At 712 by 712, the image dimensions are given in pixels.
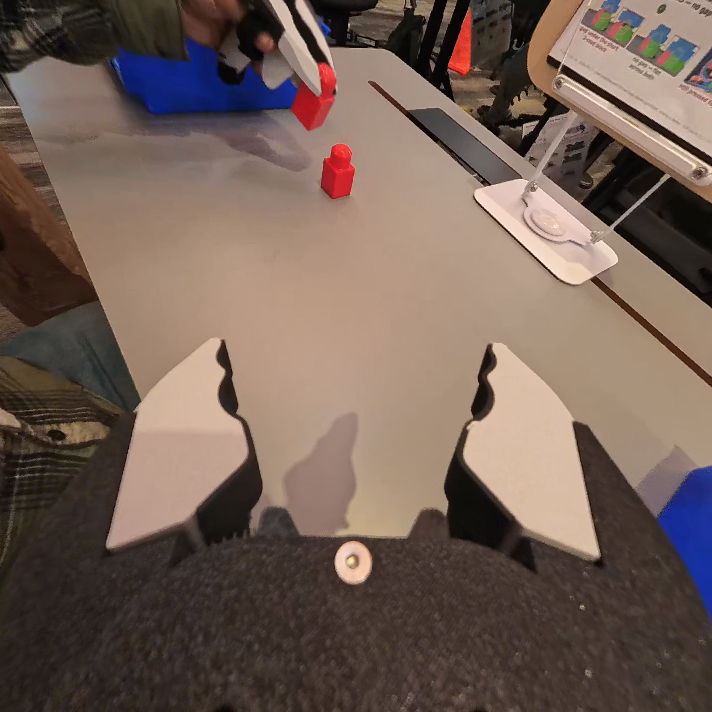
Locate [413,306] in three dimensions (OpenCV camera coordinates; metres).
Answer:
(0.068, -0.058, 0.353)

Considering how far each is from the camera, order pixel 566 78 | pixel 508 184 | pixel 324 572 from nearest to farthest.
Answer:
pixel 324 572 < pixel 566 78 < pixel 508 184

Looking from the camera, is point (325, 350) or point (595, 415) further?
point (595, 415)

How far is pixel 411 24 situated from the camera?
6.719 ft

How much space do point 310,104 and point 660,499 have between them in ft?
1.852

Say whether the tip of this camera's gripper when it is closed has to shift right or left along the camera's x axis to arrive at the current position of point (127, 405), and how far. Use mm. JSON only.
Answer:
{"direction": "left", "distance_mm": 301}

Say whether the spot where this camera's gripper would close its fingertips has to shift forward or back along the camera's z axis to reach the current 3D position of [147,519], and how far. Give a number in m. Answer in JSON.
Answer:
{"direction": "back", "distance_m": 0.085}

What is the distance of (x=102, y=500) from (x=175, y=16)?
46.5 centimetres

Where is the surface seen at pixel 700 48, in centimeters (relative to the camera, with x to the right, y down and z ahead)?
(34.3, -30.6, 29.7)

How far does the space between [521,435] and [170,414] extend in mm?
94

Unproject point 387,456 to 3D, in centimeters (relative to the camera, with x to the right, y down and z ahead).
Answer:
(2.7, 8.8, 26.1)

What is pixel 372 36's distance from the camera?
2.970 metres

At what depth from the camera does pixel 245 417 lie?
0.828 ft

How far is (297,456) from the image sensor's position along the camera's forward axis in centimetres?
24.6

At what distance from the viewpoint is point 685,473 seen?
1.039 ft

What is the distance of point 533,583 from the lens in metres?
0.047

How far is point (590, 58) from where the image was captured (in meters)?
0.350

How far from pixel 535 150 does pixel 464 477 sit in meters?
1.911

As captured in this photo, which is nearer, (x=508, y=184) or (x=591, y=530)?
(x=591, y=530)

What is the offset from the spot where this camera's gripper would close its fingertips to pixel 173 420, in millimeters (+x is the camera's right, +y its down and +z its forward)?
(-49, 27, -63)

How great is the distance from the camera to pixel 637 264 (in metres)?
0.502

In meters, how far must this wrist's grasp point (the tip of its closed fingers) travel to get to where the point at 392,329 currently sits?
0.192

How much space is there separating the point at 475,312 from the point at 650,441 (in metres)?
0.233

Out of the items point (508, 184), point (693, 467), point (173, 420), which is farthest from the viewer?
point (508, 184)

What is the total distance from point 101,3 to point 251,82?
210 mm

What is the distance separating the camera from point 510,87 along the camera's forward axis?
6.822ft

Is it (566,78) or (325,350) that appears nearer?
(325,350)
